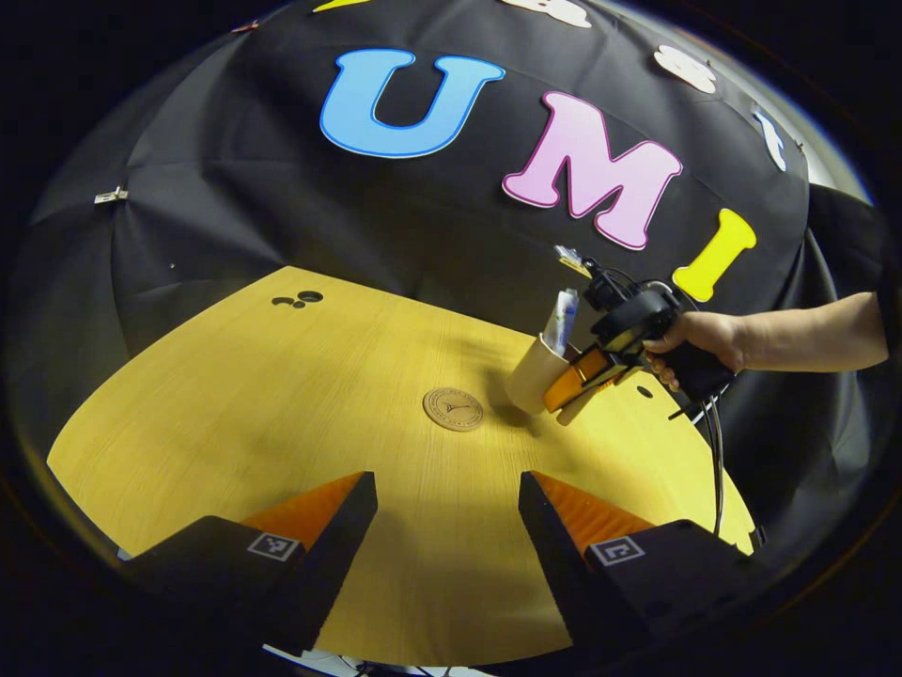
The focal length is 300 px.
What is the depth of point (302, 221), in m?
0.53
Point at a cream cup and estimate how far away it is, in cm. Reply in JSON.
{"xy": [530, 378], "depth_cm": 38.6}
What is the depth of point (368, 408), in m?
0.36
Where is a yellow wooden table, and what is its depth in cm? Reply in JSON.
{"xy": [275, 423], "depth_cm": 28.6}
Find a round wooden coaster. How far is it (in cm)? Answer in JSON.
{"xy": [454, 408], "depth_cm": 41.1}
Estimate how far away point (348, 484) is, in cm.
13.0
